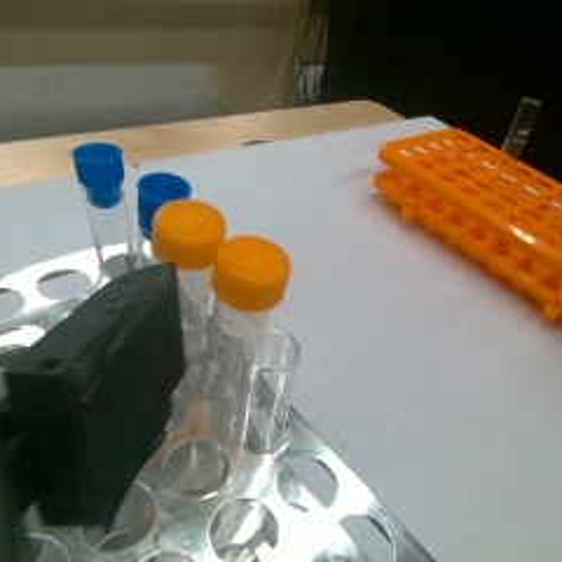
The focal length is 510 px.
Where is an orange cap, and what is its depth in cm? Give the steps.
Location: (251, 272)
Edges: (214, 264), (287, 283)
Span in the image = sqrt((287 - 214)^2 + (283 - 264)^2) = 75 px
Real span ≈ 2.0 cm
Distance = focal length * real span / span in the image = 510 * 2.0 / 75 = 13.6 cm
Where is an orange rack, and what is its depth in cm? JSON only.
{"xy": [521, 223], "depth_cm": 37.8}
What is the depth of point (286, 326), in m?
0.31
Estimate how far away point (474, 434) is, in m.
0.28
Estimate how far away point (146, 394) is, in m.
0.08
